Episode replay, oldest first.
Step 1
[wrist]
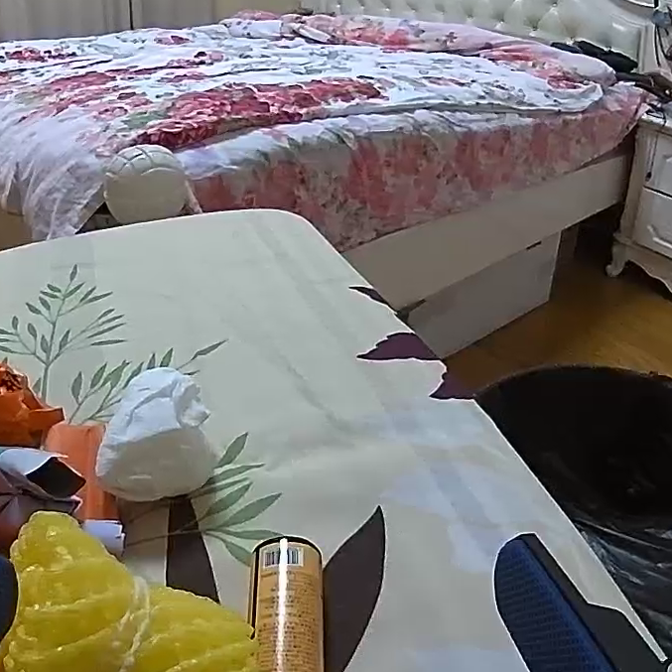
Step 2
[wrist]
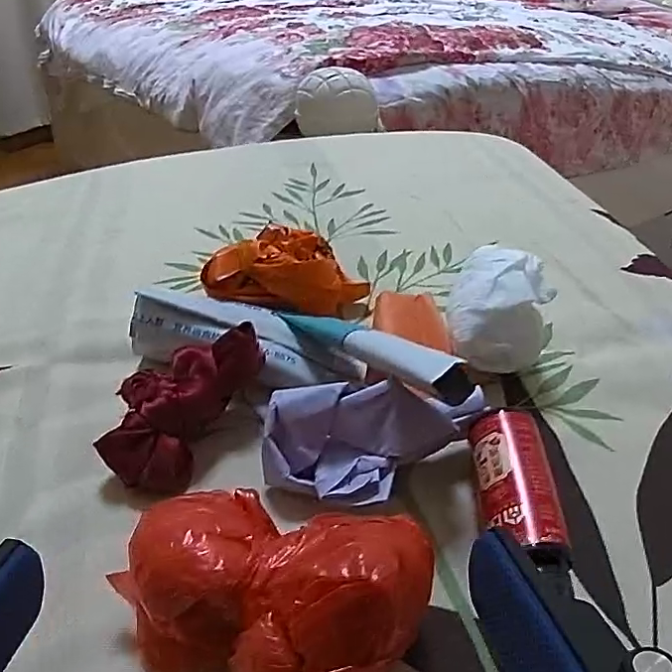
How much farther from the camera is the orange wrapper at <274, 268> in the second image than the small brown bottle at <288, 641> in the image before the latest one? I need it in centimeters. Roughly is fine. 7 centimetres
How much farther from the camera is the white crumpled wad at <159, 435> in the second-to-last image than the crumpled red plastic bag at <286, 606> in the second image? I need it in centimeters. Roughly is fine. 9 centimetres
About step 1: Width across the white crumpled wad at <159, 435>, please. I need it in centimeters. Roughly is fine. 4 centimetres
